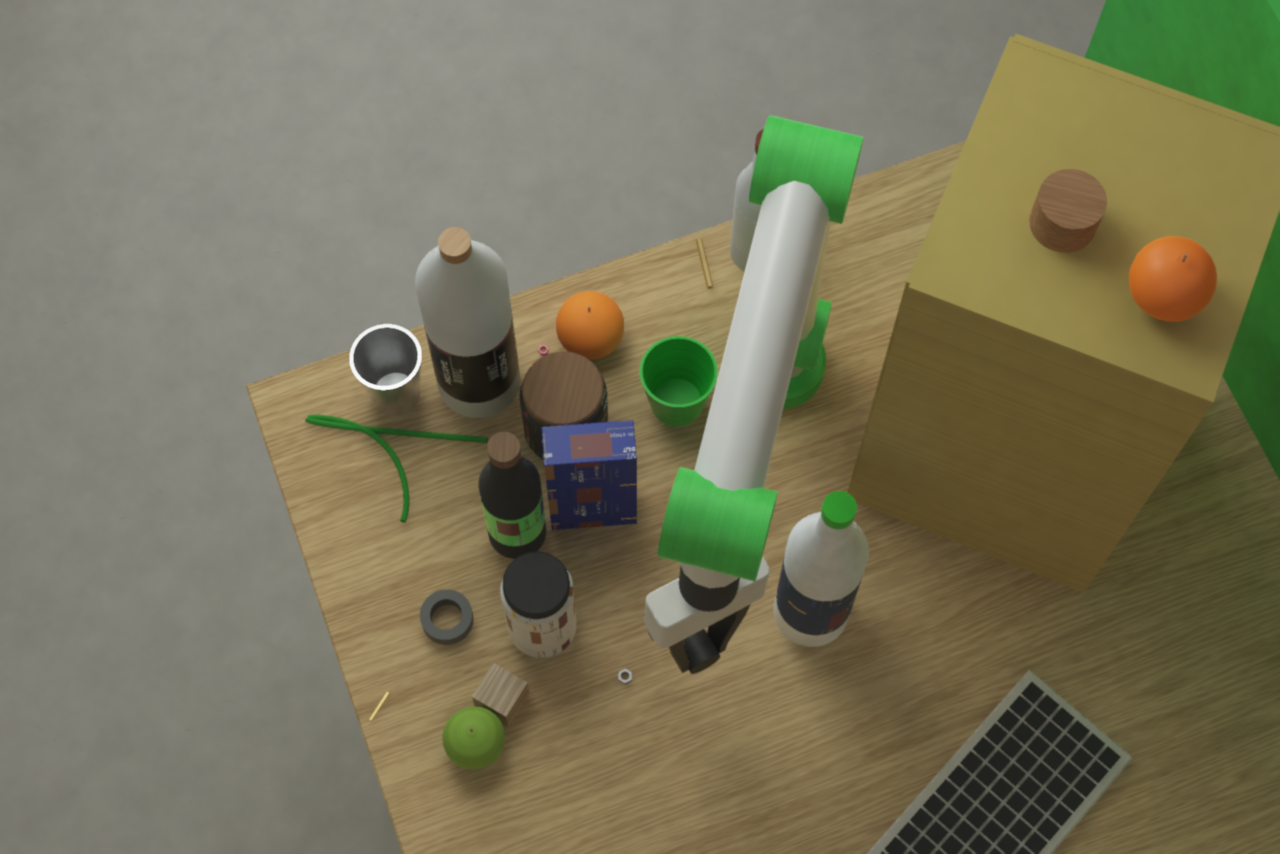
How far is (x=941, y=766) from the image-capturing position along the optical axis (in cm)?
193.4

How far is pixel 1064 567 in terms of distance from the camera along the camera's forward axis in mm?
1966

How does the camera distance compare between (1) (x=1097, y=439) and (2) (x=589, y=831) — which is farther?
(2) (x=589, y=831)

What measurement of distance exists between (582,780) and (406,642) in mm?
227

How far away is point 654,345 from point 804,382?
6.46 inches

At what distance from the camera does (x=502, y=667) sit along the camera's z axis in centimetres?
197.2

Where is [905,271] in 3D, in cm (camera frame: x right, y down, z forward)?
(28.9, -16.9, 214.4)

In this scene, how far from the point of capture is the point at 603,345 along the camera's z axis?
6.748 feet

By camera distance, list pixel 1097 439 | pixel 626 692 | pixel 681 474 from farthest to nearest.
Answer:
pixel 626 692 → pixel 1097 439 → pixel 681 474

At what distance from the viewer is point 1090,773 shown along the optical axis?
1915 millimetres

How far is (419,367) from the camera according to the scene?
2.002 m

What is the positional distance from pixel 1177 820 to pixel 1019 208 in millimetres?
667

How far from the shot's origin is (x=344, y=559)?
201.5 cm

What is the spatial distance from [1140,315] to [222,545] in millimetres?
1628

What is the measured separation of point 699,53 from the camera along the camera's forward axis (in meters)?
3.163

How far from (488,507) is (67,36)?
1650 millimetres

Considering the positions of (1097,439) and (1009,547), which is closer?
(1097,439)

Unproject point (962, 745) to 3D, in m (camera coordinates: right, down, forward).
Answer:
(0.316, 0.312, 1.930)

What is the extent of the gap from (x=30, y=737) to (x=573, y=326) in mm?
1161

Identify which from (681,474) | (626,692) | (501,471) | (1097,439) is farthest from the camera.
(626,692)

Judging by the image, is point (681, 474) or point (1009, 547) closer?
point (681, 474)

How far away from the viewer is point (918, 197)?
218.0 centimetres

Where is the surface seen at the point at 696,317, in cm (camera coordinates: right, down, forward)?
(6.1, -11.8, 212.2)
